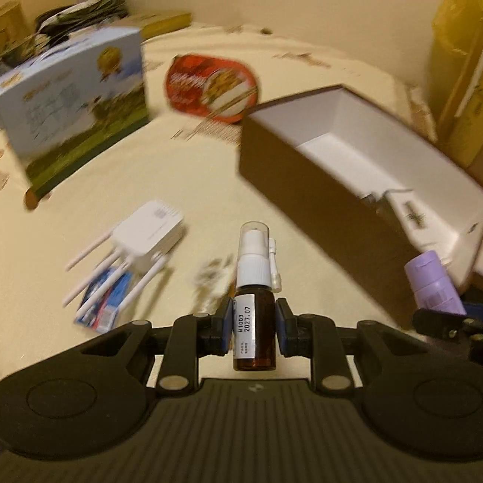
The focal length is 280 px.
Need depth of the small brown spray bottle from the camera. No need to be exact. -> roughly 5 in
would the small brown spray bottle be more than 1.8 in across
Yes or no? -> no
